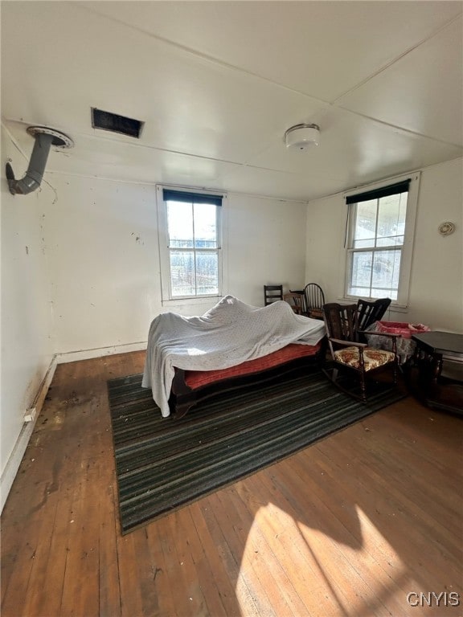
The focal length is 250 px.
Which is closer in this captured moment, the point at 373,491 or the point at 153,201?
the point at 373,491

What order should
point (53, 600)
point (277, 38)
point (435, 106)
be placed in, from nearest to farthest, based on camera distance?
point (53, 600) → point (277, 38) → point (435, 106)

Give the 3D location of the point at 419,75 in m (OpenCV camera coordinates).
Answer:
(1.14, -1.42, 1.54)

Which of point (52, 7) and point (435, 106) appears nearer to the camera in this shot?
point (52, 7)

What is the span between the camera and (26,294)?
7.59 feet

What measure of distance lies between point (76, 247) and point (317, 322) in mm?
3210

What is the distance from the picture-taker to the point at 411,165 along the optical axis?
306 centimetres

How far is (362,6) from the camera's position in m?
1.11

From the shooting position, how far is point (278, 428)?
208cm

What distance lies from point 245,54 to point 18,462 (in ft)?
9.31

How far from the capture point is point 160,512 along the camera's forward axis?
1.40 meters

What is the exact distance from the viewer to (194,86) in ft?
5.31

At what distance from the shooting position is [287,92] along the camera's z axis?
5.52 feet

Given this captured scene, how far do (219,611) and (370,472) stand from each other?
116 cm

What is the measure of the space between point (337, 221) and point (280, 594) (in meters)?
4.55

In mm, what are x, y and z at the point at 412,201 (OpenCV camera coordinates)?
(2338, -1384, 3285)

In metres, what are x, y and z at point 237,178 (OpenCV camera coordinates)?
(0.08, -1.80, 3.53)

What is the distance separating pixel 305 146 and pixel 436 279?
2356mm

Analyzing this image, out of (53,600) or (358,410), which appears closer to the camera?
(53,600)

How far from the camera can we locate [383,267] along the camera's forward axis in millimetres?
3781

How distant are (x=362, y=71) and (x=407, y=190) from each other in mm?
2371

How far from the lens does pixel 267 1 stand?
1.06 meters

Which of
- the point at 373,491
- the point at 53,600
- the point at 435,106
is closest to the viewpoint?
the point at 53,600
